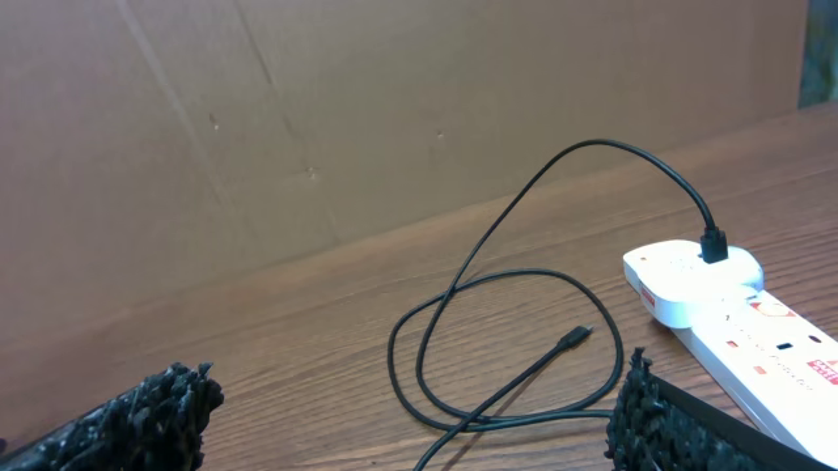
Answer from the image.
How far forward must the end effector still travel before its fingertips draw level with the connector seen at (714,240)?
About 17.9 centimetres.
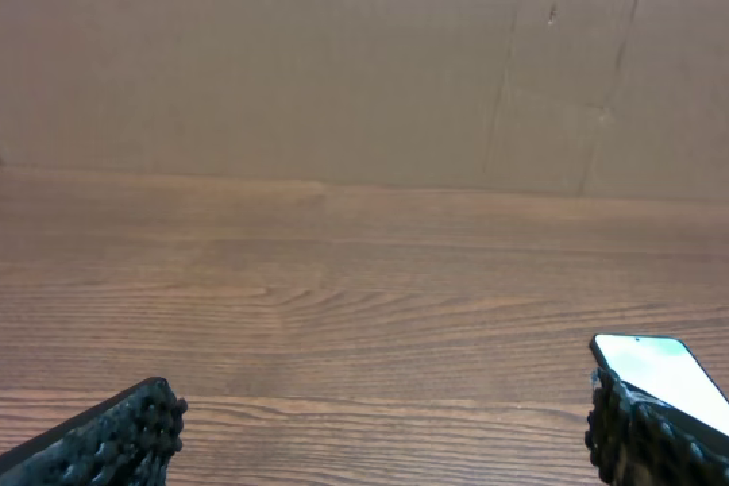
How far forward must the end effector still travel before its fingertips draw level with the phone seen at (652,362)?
About 19.2 centimetres.
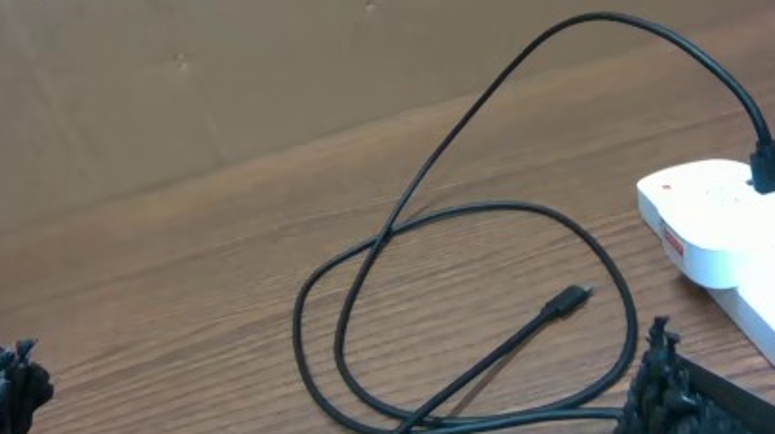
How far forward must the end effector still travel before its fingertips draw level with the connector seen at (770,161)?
About 17.9 centimetres.
